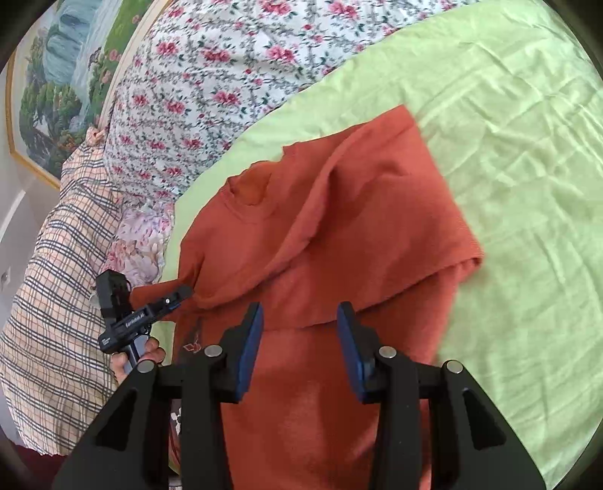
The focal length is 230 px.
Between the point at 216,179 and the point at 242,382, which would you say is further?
the point at 216,179

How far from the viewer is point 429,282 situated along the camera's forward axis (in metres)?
0.129

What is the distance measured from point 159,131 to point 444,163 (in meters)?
0.578

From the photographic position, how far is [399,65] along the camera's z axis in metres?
0.248

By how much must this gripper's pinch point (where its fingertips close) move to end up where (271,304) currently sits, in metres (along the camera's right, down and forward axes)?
(-0.030, 0.018, 0.106)

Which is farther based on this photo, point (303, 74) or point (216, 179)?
point (216, 179)

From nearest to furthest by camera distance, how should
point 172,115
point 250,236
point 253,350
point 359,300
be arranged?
point 253,350
point 359,300
point 250,236
point 172,115

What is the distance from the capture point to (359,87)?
0.940ft

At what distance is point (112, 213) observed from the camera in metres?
0.605

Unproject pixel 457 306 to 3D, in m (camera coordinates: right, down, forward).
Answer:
(0.106, 0.037, 0.127)

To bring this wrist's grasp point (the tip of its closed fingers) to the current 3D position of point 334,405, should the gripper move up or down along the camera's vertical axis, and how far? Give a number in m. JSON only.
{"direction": "down", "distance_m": 0.076}

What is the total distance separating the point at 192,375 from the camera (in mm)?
62

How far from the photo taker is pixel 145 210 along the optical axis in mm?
661

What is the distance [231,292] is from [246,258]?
0.165 ft

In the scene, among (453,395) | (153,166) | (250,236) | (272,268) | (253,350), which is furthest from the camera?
(153,166)

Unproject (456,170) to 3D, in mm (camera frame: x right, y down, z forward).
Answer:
(137, -70, 159)

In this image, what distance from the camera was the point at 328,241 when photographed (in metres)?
0.217

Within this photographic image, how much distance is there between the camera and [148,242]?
62.7 cm

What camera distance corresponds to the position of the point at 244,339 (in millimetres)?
86

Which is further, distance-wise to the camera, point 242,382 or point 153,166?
point 153,166

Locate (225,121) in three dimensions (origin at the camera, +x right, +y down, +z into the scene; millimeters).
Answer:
(-161, -283, 429)

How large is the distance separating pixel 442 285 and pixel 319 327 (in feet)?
0.357

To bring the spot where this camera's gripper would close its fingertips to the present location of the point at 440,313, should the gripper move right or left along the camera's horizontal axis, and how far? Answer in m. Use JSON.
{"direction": "right", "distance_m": 0.085}

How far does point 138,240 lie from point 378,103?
2.420ft

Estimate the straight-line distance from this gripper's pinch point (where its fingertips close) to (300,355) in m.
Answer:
0.078

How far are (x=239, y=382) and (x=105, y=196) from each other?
33.50 inches

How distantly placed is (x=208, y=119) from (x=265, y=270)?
1.285 ft
